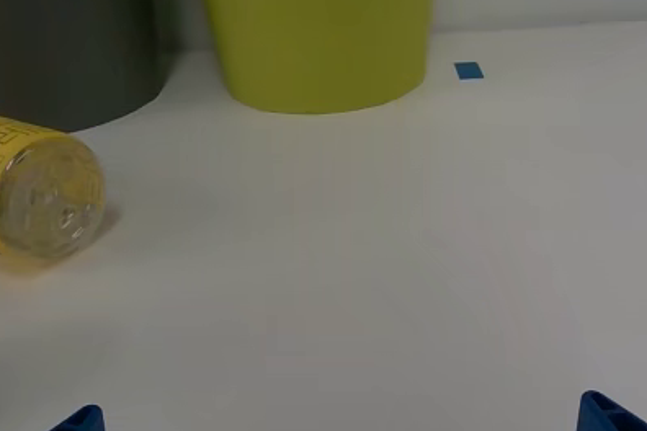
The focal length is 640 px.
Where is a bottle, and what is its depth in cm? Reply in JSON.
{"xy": [2, 185], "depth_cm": 27.4}
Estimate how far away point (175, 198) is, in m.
0.360
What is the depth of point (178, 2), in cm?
55.5
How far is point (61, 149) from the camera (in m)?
0.295
